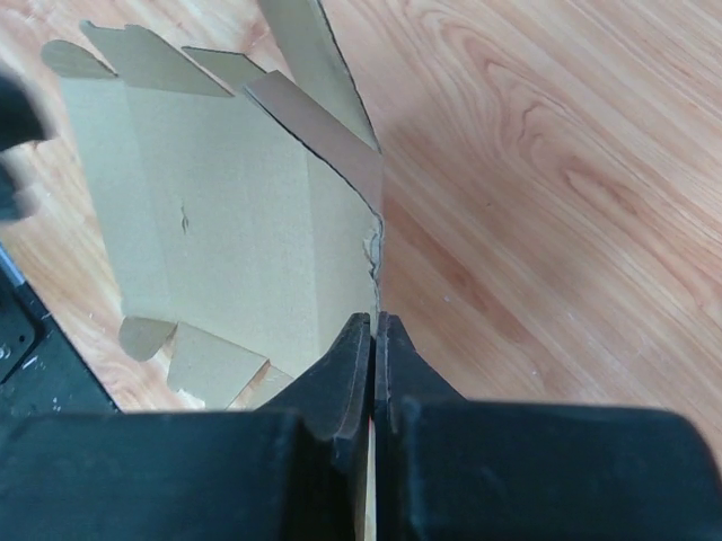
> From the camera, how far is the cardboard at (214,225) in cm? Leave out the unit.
31.4
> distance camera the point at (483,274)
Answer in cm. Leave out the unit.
30.2
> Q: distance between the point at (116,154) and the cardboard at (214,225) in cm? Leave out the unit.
8.3
